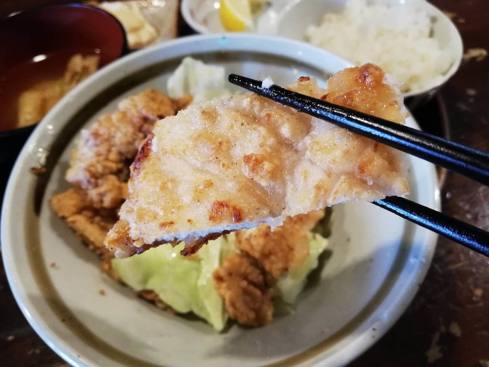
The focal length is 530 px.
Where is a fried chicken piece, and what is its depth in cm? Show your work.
Position in the image: (257, 164)
Endpoints: (122, 206), (404, 118)
Size in pixels = sqrt((404 - 122)^2 + (206 - 118)^2) = 295 px
True size: about 8.7 cm
Distance = focal length * true size / size in pixels = 530 * 8.7 / 295 = 15.6 cm
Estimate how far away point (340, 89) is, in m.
0.159
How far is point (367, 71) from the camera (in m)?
0.156
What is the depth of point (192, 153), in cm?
16.5
